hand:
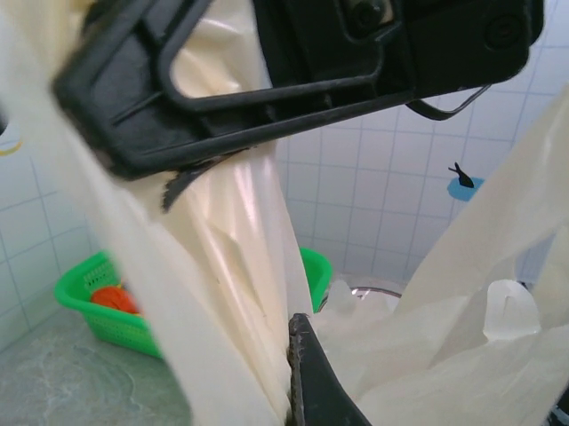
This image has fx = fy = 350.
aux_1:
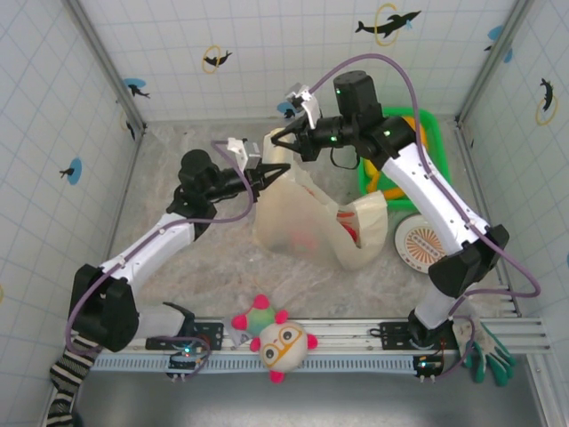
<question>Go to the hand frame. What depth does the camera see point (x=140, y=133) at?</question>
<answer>1.9 inches.</answer>
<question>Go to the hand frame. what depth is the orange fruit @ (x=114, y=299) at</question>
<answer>20.1 inches.</answer>
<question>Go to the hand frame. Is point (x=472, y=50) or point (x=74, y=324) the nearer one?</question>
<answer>Point (x=472, y=50).</answer>
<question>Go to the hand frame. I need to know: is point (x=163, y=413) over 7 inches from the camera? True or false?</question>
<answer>True.</answer>
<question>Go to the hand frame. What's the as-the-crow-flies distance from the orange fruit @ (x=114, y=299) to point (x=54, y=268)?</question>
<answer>6.8 inches.</answer>
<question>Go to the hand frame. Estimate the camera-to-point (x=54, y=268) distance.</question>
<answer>23.5 inches.</answer>
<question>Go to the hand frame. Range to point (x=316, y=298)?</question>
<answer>19.4 inches.</answer>
